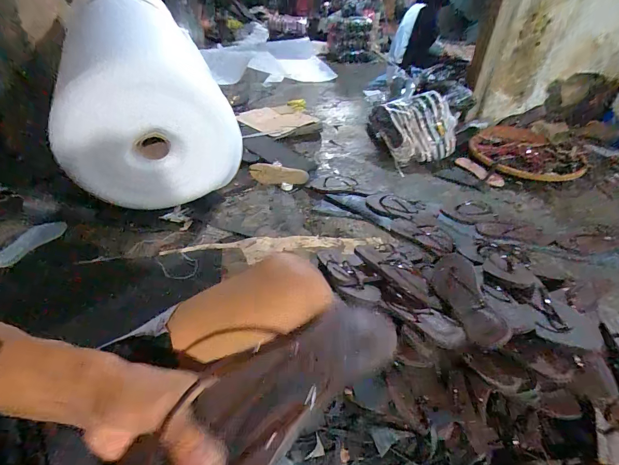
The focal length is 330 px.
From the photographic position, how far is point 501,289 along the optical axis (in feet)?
2.28

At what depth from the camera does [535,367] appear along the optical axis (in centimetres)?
57.8

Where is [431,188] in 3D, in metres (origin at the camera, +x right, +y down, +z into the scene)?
(0.447, -0.163, 1.223)

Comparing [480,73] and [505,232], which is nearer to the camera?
[505,232]

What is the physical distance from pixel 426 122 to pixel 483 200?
1.479 ft

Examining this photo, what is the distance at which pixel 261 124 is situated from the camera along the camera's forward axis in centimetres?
168.7

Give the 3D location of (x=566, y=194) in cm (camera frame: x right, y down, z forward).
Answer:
(98.9, -14.7, 128.0)

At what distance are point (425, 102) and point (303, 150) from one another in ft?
1.85

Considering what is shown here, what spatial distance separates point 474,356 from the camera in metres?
0.61

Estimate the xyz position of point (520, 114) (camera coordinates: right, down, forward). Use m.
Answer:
(1.066, -0.597, 1.683)

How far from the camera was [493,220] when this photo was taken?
109.4cm

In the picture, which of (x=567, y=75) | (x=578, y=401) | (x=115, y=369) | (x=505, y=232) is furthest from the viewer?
(x=567, y=75)

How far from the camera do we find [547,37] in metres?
1.51

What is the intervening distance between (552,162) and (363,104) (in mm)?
887

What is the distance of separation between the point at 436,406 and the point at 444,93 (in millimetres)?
1428

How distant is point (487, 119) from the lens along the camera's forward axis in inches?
65.06

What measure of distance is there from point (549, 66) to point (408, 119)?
788 millimetres

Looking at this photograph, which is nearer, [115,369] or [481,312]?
[115,369]

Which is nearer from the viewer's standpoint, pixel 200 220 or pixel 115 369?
pixel 115 369

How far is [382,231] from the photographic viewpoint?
109.2cm

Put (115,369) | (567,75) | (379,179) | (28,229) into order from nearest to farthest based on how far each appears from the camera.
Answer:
1. (115,369)
2. (28,229)
3. (379,179)
4. (567,75)

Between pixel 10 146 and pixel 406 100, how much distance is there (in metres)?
1.41

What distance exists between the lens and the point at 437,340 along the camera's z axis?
2.117 ft
